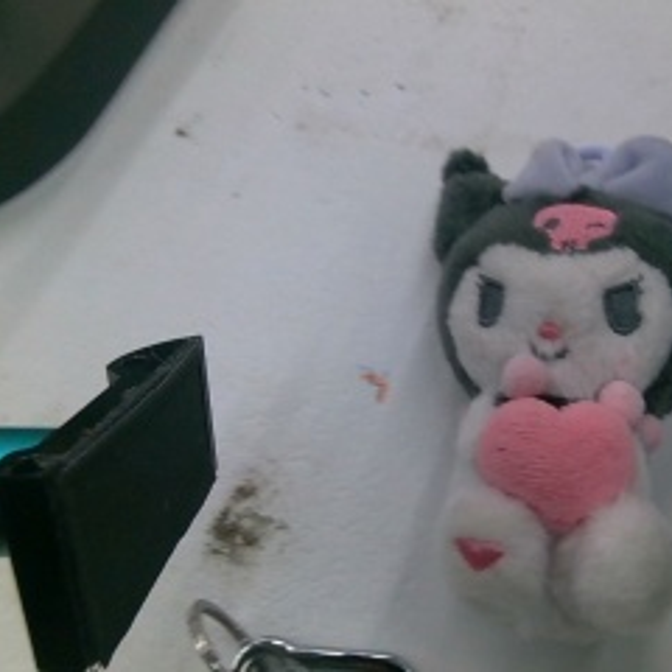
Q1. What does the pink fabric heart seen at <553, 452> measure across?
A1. About 2.8 centimetres.

